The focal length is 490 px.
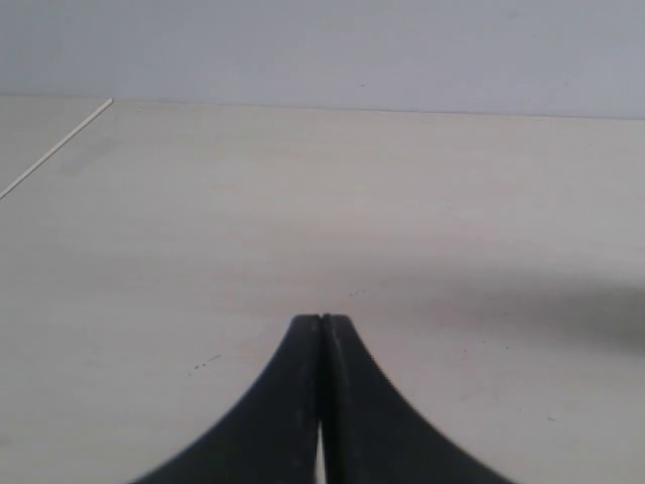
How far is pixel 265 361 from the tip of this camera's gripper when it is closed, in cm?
22.7

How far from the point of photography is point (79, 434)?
29.3 cm

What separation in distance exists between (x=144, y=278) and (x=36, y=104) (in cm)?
43.4

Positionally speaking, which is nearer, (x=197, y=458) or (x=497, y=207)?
(x=197, y=458)

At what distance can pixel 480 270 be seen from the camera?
0.406 m

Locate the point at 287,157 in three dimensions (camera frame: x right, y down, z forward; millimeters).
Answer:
(-38, -70, 565)

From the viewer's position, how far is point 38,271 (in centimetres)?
40.9

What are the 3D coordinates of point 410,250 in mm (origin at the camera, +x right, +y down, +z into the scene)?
(77, 27, 427)

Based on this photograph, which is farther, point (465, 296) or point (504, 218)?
point (504, 218)

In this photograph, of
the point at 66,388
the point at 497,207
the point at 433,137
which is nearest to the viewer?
the point at 66,388

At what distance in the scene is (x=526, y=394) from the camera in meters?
0.312

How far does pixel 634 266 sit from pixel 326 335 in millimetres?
398

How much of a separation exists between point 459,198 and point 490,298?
14.0 cm

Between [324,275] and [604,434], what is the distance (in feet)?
0.693

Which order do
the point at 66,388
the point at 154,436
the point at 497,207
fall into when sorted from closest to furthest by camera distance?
the point at 154,436, the point at 66,388, the point at 497,207

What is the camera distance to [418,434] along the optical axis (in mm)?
71

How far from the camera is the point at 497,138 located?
23.57 inches

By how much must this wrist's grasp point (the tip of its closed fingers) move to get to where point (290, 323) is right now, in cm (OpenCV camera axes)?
(-2.3, 4.3, 23.9)

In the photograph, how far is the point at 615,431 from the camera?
29.1cm

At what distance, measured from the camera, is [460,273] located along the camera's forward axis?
402 millimetres

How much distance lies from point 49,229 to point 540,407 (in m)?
0.423

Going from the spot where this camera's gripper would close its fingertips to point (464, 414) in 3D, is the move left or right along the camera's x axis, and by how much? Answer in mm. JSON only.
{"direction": "right", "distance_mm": 85}

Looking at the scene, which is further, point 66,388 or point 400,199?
point 400,199

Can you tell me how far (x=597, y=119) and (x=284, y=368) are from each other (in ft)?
2.211

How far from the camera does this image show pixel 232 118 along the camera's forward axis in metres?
0.653

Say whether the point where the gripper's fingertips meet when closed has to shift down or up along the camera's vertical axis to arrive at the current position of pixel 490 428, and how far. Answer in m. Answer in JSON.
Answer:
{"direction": "down", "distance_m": 0.090}

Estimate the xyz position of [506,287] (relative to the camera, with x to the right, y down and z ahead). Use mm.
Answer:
(145, 53, 389)
